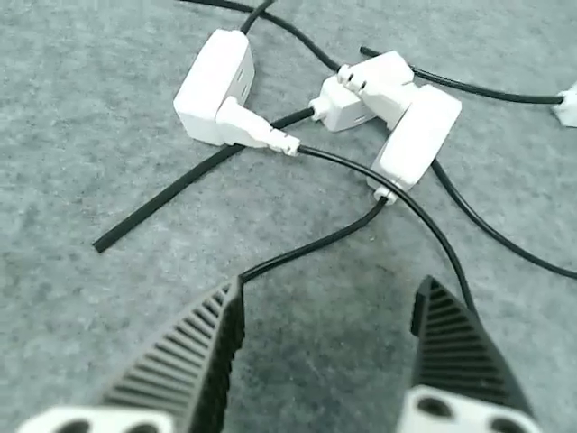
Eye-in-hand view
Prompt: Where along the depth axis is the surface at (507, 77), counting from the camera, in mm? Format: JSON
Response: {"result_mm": 279}

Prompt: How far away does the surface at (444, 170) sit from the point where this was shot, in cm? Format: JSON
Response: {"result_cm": 21.4}

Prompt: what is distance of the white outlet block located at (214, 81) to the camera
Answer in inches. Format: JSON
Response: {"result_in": 7.2}

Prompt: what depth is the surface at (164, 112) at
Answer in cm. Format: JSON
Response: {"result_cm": 21.4}

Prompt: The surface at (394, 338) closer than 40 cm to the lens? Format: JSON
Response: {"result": true}

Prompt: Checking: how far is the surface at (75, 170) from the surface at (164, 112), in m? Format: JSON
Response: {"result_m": 0.054}

